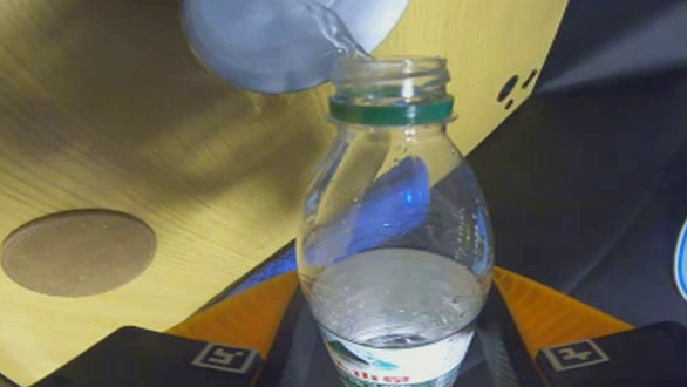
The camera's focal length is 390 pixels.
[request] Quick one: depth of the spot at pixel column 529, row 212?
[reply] 48.5 cm.
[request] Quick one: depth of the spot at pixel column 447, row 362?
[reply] 12.0 cm.
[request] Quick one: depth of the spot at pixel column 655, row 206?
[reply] 35.8 cm.
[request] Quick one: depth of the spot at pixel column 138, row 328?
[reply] 8.7 cm.
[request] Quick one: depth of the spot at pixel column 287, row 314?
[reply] 11.3 cm.
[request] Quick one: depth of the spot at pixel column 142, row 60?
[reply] 12.0 cm.
